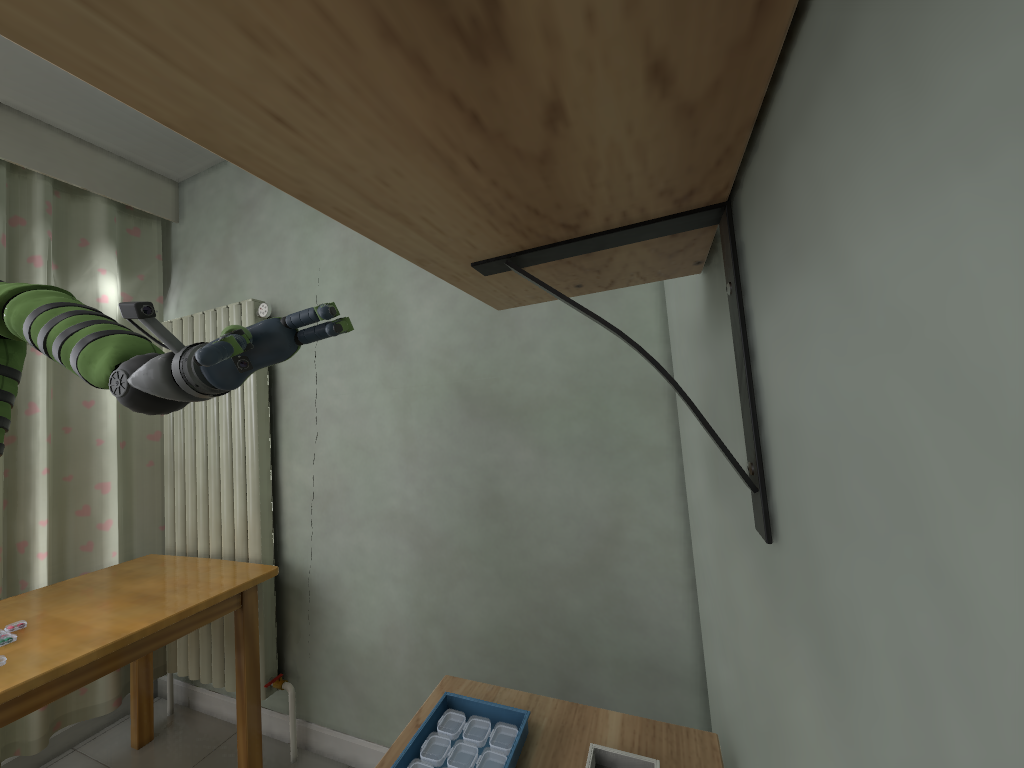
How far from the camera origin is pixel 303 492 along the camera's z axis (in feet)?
5.026

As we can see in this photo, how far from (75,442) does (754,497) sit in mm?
2423

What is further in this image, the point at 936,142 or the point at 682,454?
the point at 682,454

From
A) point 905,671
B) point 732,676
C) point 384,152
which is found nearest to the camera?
point 905,671

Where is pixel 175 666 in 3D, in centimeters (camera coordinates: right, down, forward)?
(-151.3, 127.0, 165.8)

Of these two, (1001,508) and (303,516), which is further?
(303,516)

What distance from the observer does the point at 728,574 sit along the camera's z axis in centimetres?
38.0

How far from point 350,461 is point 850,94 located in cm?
157.9

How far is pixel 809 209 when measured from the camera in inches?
4.65

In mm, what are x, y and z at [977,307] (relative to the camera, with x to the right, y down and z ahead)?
(78, -13, 62)

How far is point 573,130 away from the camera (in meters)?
0.145

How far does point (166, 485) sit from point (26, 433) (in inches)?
19.12

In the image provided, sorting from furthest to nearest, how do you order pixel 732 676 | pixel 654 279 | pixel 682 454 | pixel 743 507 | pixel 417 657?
pixel 417 657 > pixel 682 454 > pixel 732 676 > pixel 654 279 > pixel 743 507

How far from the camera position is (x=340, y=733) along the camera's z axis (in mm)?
1410

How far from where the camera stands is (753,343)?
0.651ft

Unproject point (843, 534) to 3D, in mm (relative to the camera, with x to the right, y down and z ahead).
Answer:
(106, 48, 118)

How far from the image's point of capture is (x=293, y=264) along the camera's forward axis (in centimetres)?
160.2

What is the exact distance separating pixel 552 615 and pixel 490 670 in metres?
0.303

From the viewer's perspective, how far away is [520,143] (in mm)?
150

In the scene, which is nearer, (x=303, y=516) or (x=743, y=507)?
(x=743, y=507)

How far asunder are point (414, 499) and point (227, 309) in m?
1.199

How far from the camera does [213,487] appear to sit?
5.227ft

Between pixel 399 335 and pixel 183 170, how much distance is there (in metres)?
1.586
